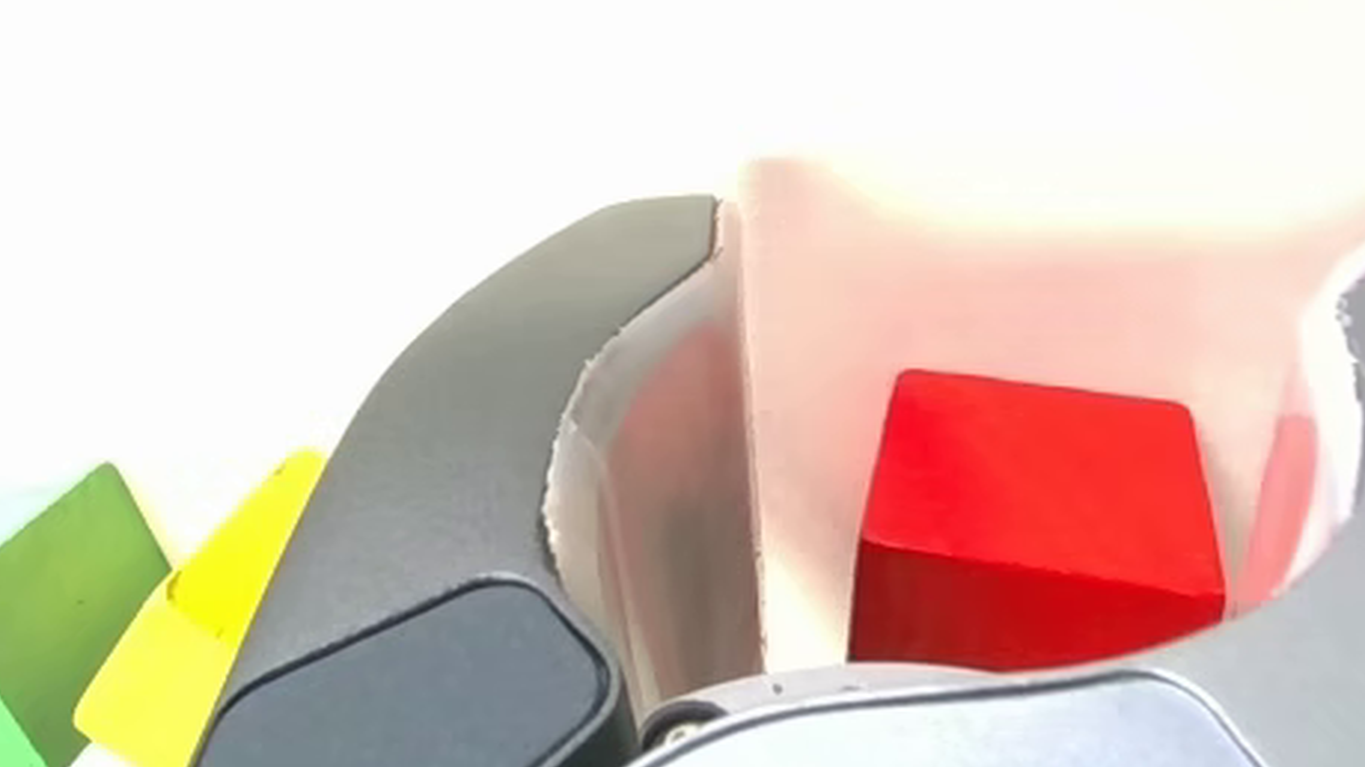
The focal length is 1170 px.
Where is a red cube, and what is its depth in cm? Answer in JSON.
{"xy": [1030, 521], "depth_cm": 13.4}
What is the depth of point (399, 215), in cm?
17.4
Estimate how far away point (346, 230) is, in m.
0.178
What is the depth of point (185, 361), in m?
0.198
